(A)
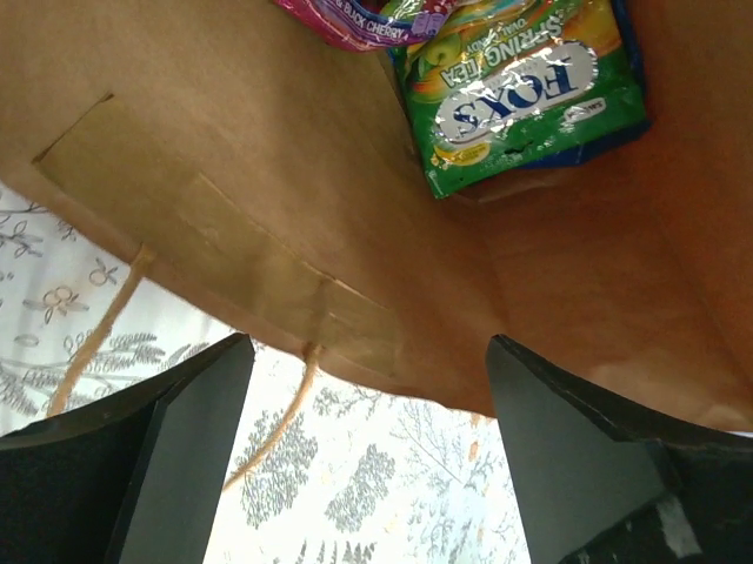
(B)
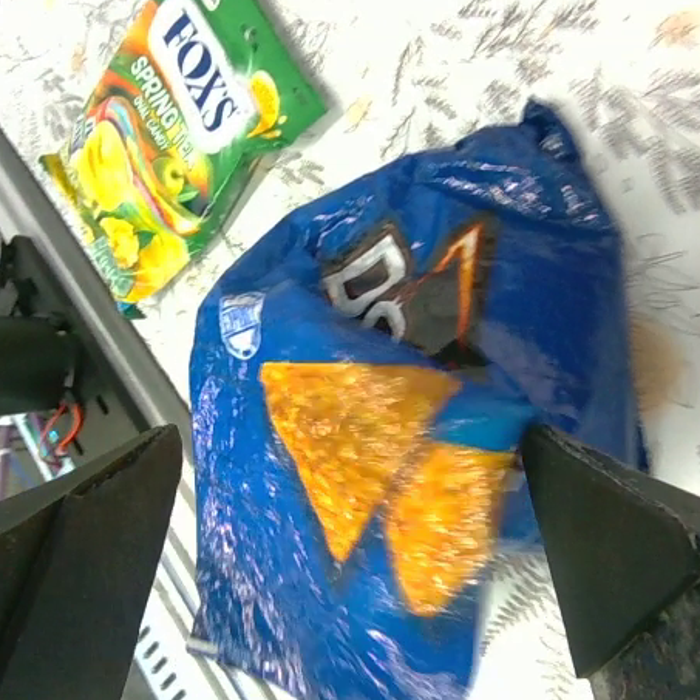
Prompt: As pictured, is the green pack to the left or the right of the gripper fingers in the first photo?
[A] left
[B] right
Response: [B]

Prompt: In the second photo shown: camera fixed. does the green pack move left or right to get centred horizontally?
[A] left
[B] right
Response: [B]

